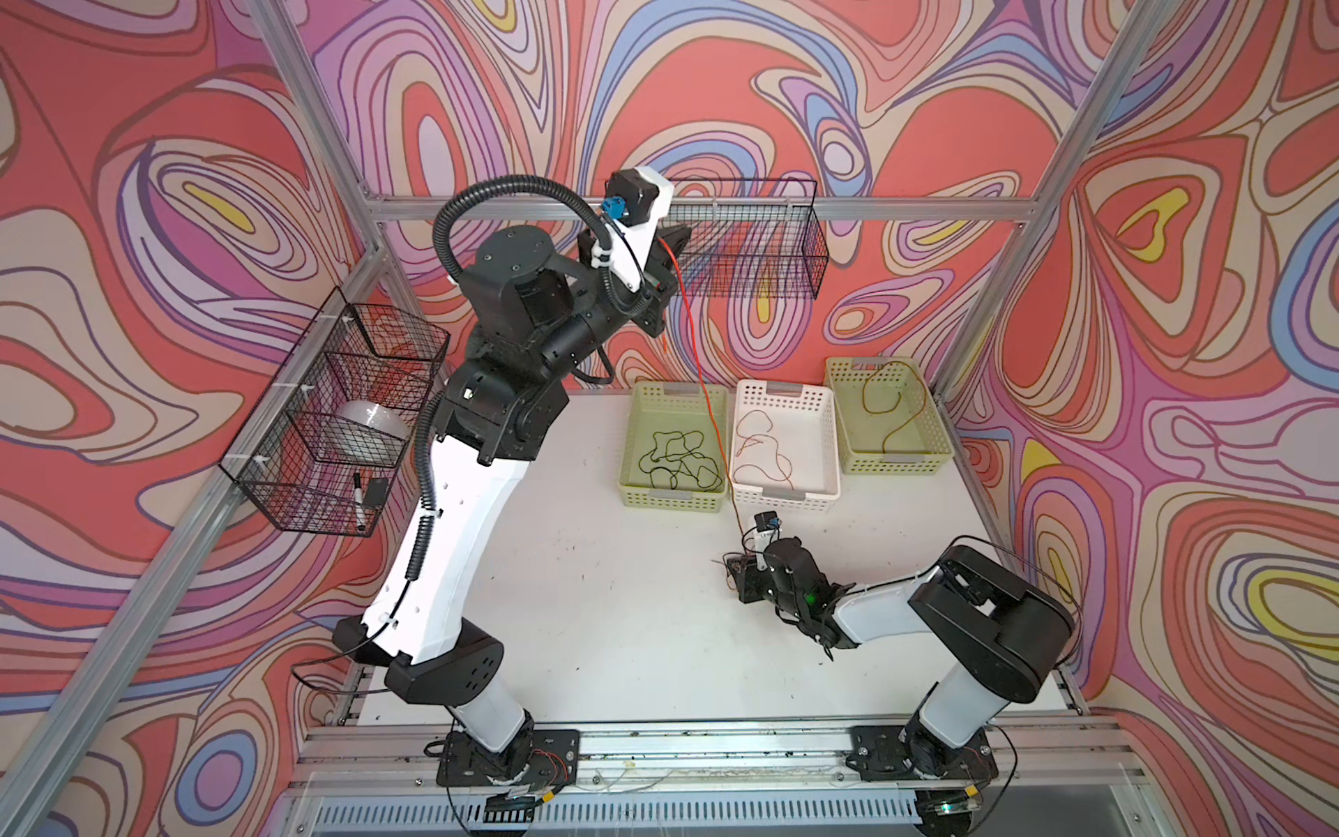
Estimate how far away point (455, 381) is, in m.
0.403
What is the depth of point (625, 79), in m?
0.808
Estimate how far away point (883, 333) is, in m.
1.180
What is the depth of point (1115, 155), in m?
0.797
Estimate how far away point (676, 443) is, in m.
1.131
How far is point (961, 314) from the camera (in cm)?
113.8
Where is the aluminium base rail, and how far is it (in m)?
(791, 758), 0.758 m
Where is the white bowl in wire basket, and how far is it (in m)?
(381, 422), 0.745 m
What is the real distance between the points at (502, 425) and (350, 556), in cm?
68.7
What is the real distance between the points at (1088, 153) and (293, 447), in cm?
131.7
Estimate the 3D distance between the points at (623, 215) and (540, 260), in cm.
7.7
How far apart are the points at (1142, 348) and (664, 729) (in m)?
0.894
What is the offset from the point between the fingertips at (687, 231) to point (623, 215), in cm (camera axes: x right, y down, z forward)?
-5.2, 3.8, -12.0
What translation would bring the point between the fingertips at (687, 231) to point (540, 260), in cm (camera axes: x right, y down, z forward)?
-10.8, 8.2, -14.9
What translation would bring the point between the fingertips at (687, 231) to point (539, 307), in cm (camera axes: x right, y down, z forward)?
-11.4, 10.9, -12.8
